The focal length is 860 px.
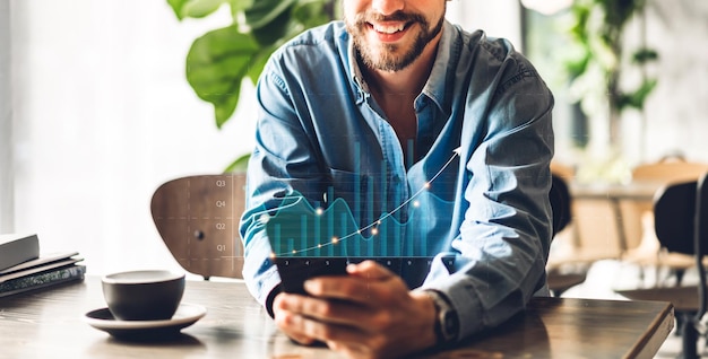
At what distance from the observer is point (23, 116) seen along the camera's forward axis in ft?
8.22

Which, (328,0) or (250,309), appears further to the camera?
(328,0)

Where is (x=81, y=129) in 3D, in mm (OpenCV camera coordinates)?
(-806, -149, 2551)

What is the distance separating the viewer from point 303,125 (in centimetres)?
126

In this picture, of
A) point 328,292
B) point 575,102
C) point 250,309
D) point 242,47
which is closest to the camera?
point 328,292

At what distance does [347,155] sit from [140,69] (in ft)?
5.12

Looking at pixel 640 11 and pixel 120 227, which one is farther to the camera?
pixel 640 11

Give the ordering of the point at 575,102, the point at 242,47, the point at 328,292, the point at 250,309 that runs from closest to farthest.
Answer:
the point at 328,292 < the point at 250,309 < the point at 242,47 < the point at 575,102

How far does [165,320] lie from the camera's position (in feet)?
3.03

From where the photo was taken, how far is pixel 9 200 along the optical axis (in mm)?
2521

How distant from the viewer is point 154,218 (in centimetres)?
148

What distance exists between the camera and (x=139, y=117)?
2.59m

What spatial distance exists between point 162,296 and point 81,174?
5.77ft

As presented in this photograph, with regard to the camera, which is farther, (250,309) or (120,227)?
(120,227)

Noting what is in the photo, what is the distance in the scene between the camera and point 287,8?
228cm

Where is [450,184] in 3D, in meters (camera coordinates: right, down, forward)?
(0.13, 0.01, 1.15)

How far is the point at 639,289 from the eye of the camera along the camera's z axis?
2.55 meters

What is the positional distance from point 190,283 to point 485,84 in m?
0.51

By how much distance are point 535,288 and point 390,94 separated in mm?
363

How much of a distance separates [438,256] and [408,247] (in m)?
0.08

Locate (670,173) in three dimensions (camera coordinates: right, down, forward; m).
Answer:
(1.40, -0.03, 3.81)

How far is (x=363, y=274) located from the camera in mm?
799

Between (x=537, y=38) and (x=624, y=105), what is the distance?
706mm
